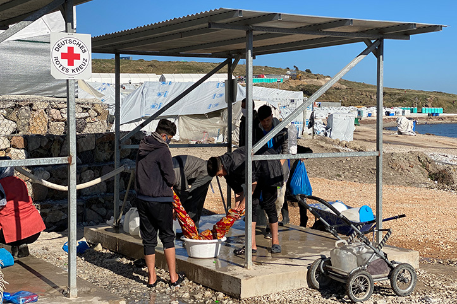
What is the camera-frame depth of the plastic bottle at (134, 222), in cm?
799.2
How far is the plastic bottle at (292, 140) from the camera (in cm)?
722.3
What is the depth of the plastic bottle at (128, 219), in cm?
818.8
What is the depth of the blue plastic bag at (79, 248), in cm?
830.5
